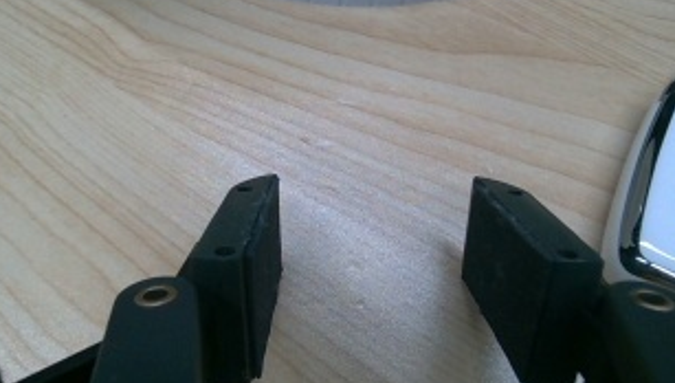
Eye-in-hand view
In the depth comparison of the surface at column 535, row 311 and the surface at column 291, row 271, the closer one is the surface at column 535, row 311.
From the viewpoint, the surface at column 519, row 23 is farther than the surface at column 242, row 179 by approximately 3.1 centimeters.
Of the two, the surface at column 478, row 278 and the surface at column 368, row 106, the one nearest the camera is the surface at column 478, row 278.
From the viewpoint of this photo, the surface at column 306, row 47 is 14.6 centimeters away.
